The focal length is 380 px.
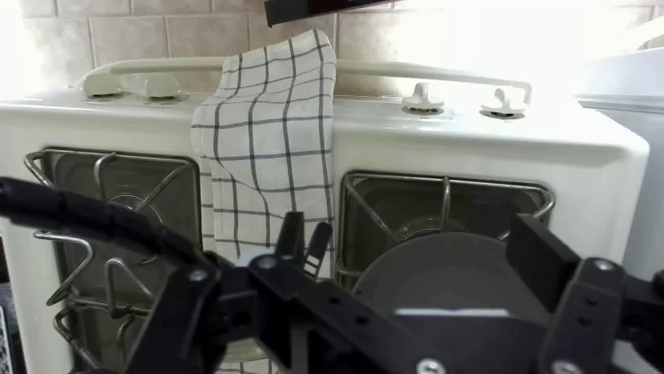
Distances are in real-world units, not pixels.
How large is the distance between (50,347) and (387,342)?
0.665m

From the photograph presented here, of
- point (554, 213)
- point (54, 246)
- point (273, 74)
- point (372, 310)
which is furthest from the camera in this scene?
point (54, 246)

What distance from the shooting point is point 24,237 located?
1.674 feet

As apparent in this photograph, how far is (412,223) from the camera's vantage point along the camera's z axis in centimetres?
41.5

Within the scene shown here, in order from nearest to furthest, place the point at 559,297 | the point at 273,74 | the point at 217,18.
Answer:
1. the point at 559,297
2. the point at 273,74
3. the point at 217,18

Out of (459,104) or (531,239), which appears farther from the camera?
(459,104)

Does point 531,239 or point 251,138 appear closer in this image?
point 531,239

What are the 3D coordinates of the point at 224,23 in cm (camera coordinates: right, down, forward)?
(-21.4, -32.1, 74.1)

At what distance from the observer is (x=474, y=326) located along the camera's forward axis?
0.303 ft

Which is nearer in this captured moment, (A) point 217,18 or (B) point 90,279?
(B) point 90,279

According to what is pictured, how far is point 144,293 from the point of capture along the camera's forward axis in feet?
1.649

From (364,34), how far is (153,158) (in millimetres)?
450

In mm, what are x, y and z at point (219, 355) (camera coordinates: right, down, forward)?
(-33, 48, 110)

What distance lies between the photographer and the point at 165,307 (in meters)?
0.094

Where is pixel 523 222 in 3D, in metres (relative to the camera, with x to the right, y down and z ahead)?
(0.074, 0.013, 0.149)

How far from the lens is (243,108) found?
0.418 m

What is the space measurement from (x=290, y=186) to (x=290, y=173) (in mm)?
14

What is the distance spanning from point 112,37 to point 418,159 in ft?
2.405

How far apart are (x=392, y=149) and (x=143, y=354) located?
0.342 meters

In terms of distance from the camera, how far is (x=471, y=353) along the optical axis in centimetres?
8.4

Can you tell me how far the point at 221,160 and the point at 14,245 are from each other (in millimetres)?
334

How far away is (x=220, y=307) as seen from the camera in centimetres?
10.8

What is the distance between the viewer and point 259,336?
115 mm
